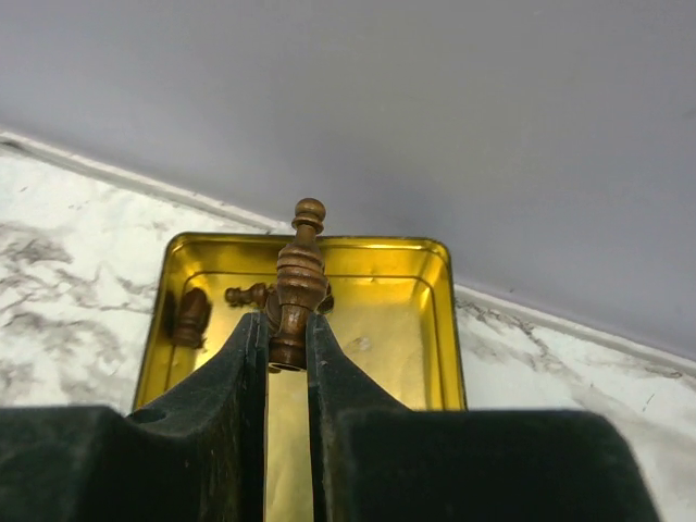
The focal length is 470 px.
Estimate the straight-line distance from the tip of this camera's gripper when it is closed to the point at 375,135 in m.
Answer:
0.14

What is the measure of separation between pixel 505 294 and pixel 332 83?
18.7 centimetres

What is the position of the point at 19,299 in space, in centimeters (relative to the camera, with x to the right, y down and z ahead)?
(-22.9, 2.7, 30.8)

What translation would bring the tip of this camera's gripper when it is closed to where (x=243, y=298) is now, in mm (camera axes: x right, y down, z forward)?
(-51, 5, 159)

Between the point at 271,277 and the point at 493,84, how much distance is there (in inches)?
7.11

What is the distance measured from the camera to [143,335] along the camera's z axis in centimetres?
30.1

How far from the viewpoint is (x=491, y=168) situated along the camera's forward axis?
0.25 metres

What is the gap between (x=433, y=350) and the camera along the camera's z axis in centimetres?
30.4

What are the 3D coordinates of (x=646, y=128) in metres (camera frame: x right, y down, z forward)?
(0.123, -0.055, 0.205)

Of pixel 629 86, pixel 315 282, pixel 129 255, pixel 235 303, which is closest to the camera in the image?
pixel 315 282

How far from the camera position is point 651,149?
0.21 meters

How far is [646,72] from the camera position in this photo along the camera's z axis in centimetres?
18.6

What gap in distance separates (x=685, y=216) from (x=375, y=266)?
163 millimetres

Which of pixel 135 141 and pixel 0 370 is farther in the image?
pixel 135 141

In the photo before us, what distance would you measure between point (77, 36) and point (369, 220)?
21.0 centimetres

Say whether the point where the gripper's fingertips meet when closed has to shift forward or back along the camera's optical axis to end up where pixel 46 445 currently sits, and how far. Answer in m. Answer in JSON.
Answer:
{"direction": "back", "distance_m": 0.118}

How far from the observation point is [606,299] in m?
0.31

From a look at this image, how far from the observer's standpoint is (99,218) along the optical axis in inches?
13.62

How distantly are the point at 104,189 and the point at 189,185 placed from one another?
0.226 feet

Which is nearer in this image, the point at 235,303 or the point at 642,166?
the point at 642,166

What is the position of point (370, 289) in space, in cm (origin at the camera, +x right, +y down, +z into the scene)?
(1.4, 2.0, 32.5)

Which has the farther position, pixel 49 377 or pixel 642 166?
pixel 49 377

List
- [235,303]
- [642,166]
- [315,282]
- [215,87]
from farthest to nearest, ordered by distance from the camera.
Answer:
[235,303] → [215,87] → [642,166] → [315,282]

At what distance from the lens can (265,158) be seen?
0.30m

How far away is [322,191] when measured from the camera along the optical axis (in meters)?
0.31

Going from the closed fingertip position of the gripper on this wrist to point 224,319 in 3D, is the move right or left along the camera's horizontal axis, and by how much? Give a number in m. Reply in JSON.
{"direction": "left", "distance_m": 0.064}

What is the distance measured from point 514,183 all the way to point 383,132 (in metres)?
0.07
